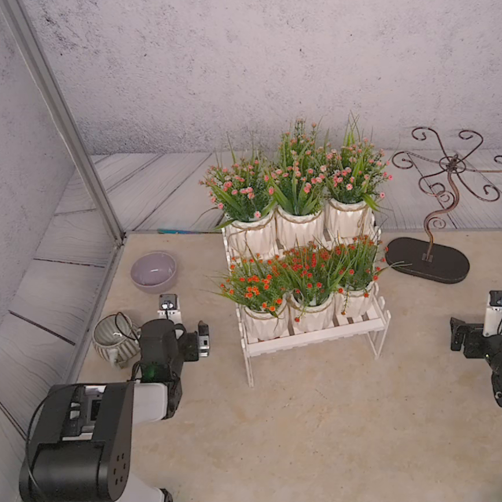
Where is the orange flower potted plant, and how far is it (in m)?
(258, 284), 0.758 m
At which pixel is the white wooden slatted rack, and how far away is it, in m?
(371, 327), 0.880 m
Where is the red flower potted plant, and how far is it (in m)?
(355, 292), 0.832 m
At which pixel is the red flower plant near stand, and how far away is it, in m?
(309, 275), 0.766 m
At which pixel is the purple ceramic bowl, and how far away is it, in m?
(153, 273), 1.116 m
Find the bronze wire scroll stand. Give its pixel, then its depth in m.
(416, 258), 1.141 m
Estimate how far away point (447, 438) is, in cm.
86.7
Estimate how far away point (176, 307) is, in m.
0.851
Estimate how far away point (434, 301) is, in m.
1.084
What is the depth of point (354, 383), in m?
0.943
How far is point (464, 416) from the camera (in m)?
0.894
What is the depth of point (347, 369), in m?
0.964
